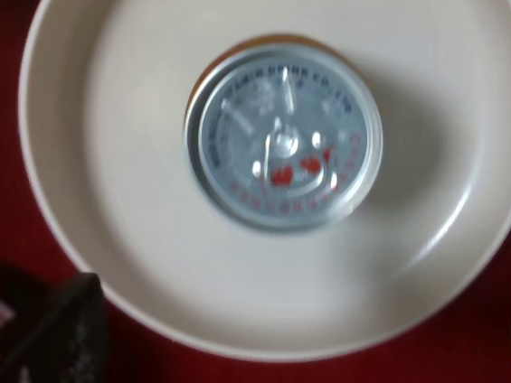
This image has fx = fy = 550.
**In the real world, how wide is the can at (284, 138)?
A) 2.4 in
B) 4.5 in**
A

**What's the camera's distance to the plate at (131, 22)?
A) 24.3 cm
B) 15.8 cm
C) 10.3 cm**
A

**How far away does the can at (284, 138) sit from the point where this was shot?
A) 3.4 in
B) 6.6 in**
B

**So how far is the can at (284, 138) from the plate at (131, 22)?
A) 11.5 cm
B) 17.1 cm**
A

